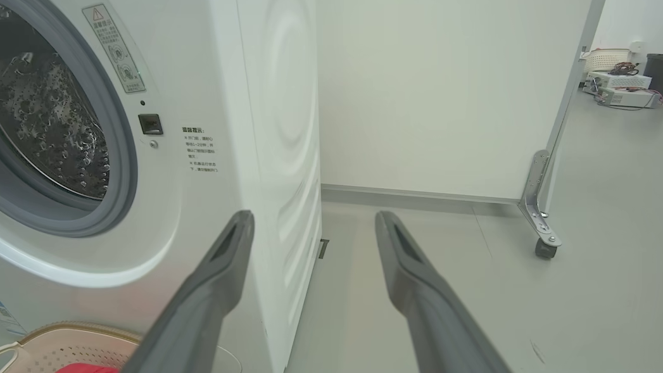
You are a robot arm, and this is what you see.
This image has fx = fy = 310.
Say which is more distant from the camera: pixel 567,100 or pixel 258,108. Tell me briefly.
Pixel 567,100 is further.
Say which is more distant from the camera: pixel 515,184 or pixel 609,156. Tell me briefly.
Pixel 609,156 is further.
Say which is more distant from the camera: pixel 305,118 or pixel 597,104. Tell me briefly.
Pixel 597,104 is further.
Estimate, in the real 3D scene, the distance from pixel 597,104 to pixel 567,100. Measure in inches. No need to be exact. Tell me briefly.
roughly 85 inches
